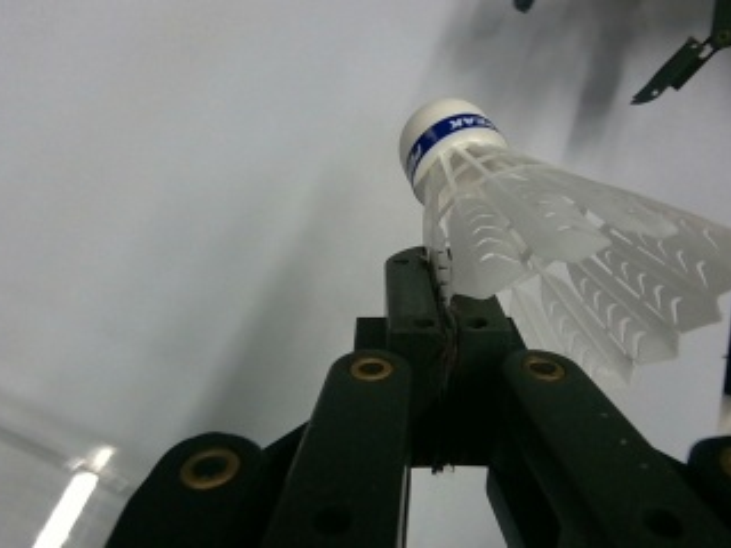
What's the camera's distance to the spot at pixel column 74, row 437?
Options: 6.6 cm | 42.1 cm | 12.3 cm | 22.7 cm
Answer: 22.7 cm
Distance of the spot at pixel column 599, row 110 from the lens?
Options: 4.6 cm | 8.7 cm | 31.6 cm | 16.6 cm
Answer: 31.6 cm
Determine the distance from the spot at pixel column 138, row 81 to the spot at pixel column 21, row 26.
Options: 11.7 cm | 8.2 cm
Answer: 8.2 cm
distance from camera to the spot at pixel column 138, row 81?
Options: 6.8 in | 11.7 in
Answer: 11.7 in
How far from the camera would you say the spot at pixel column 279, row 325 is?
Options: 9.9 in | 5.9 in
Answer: 9.9 in
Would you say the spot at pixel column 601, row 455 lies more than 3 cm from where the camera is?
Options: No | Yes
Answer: Yes
